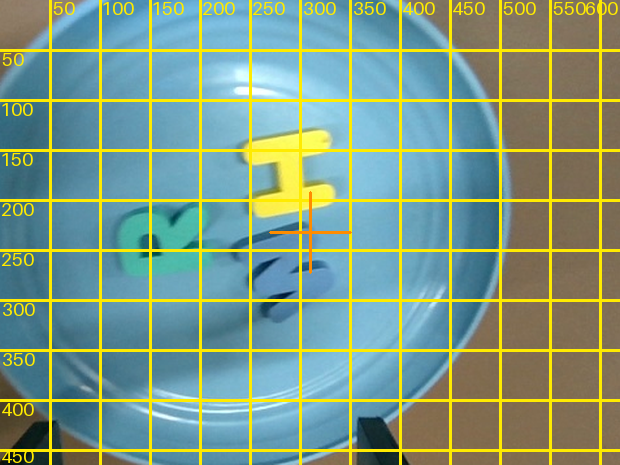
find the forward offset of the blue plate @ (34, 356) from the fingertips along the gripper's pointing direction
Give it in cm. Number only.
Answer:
3.0
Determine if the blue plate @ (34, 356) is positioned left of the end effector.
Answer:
yes
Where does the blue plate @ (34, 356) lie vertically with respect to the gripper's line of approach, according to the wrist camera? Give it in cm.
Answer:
up 1.3
